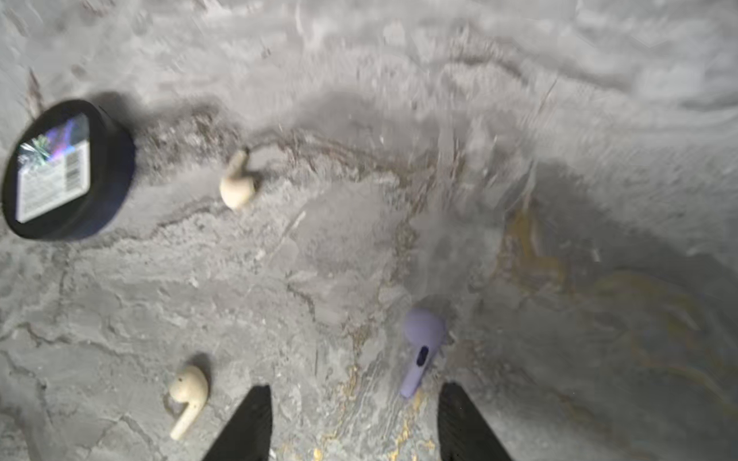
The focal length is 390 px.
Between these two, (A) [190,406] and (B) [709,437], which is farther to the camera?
(A) [190,406]

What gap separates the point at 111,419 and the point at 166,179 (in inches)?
4.78

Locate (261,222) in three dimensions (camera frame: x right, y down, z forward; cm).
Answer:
(-5.7, -0.5, 20.2)

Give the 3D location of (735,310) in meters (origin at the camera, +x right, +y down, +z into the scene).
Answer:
(0.130, 0.026, 0.145)

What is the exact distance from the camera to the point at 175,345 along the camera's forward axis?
0.665ft

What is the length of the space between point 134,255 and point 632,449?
0.808ft

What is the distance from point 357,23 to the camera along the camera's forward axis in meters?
0.207

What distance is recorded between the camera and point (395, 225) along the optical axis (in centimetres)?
18.2

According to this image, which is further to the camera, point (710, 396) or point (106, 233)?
point (106, 233)

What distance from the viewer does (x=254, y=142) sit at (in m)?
0.212

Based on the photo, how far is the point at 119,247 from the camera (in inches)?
8.81

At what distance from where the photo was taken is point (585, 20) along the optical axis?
17.5cm

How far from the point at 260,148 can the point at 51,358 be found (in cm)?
16.5

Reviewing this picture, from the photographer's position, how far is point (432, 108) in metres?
0.188

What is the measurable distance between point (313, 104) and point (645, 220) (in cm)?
16.0

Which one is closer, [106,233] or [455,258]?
[455,258]

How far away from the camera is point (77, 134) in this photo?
0.720ft

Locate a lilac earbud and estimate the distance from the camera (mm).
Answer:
[422,349], 156 mm

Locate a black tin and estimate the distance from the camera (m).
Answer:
(66, 171), 0.216 m
